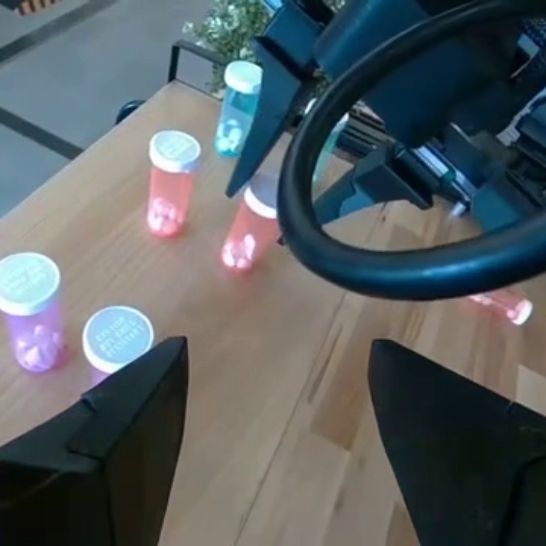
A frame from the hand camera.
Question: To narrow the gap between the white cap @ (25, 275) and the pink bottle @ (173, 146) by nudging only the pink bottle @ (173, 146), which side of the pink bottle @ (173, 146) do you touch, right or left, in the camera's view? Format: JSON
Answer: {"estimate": "right"}

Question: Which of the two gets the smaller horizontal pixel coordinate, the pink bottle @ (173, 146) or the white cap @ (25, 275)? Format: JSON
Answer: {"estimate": "the white cap"}

